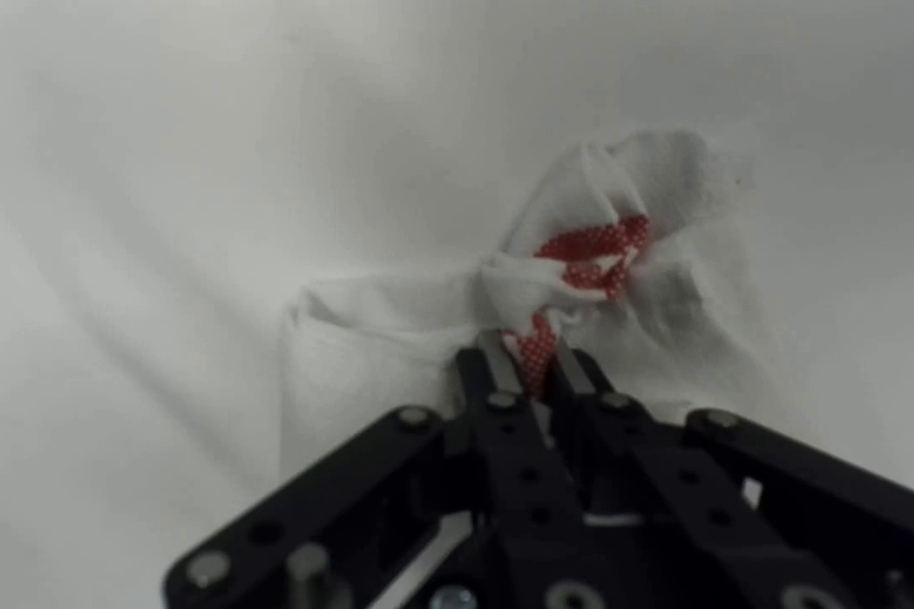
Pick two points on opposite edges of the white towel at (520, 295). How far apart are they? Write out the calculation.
True span ≈ 13.2 cm
Edges: (285, 327), (747, 266)
Apparent span = √((747 − 285)² + (327 − 266)²) = 466 px
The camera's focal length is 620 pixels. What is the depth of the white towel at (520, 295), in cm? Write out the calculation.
Distance from the camera = focal length × true span ÷ apparent span = 620 × 13.2 ÷ 466 = 17.6 cm
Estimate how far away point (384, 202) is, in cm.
17.7
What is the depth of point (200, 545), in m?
0.087
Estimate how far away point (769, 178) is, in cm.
16.4
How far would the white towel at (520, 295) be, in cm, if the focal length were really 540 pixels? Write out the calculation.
Distance from the camera = focal length × true span ÷ apparent span = 540 × 13.2 ÷ 466 = 15.3 cm
